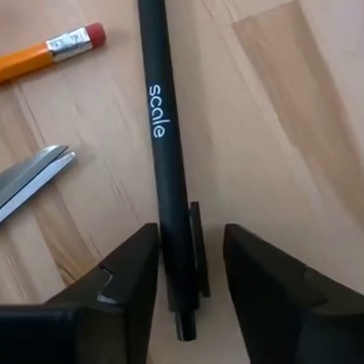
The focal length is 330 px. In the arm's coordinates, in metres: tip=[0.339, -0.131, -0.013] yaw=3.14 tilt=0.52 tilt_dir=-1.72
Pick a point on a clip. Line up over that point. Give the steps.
Clip: pixel (198, 251)
Spot straight below the gripper: (197, 242)
Error right in the picture ≈ 0.000 m
Error up in the picture ≈ -0.003 m
Picture right, in the arm's axes = (cos(yaw), sin(yaw)) = (cos(3.14), sin(3.14)) = (-1.000, 0.002)
Picture up, in the arm's axes = (-sin(yaw), cos(yaw)) = (-0.002, -1.000)
Move = error right * picture right + error up * picture up = 0.000 * (-1.000, 0.002) + (-0.003) * (-0.002, -1.000) = (0.000, 0.003) m
Goal = tip + move = (0.339, -0.131) + (0.000, 0.003) = (0.339, -0.128) m
Length of the move = sqrt(0.000^2 + 0.003^2) = 0.003 m
Lined up already (within 0.02 m)? 0.003 < 0.02, so yes
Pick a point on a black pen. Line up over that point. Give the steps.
Black pen: pixel (164, 152)
Spot straight below the gripper: (197, 242)
Error right in the picture ≈ -0.012 m
Error up in the picture ≈ 0.028 m
Picture right, in the arm's axes = (cos(yaw), sin(yaw)) = (cos(3.14), sin(3.14)) = (-1.000, 0.002)
Picture up, in the arm's axes = (-sin(yaw), cos(yaw)) = (-0.002, -1.000)
Move = error right * picture right + error up * picture up = -0.012 * (-1.000, 0.002) + 0.028 * (-0.002, -1.000) = (0.012, -0.028) m
Goal = tip + move = (0.339, -0.131) + (0.012, -0.028) = (0.351, -0.159) m
Length of the move = sqrt(0.012^2 + (-0.028)^2) = 0.030 m
Lined up already (within 0.02 m)? 0.030 >= 0.02, so no
